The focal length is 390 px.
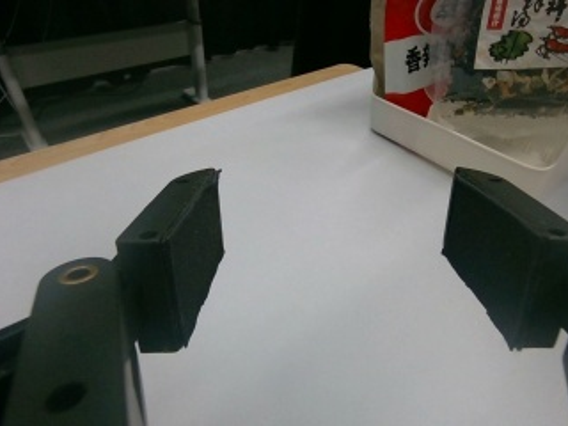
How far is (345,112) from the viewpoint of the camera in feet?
1.760

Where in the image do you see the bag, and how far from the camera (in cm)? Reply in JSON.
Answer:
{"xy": [529, 54], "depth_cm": 35.2}

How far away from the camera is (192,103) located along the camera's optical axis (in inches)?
79.74

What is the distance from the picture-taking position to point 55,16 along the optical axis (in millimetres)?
1722

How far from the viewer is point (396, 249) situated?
13.00 inches

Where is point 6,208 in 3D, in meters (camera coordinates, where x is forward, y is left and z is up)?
(0.350, 0.241, 0.004)

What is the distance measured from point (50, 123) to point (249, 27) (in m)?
1.335

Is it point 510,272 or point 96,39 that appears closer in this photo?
point 510,272

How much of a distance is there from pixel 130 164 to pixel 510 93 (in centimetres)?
39.7

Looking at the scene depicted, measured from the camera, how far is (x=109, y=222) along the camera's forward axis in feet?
1.123

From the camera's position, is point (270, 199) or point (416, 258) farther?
point (270, 199)

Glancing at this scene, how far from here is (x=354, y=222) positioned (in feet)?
1.167

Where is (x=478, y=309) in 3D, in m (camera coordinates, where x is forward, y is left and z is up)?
(0.284, -0.149, -0.074)

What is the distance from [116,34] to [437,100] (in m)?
1.617

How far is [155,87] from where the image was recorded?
215.4cm

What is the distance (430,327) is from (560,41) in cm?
29.4

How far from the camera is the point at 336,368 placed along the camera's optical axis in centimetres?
24.5

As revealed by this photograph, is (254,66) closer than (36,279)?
No
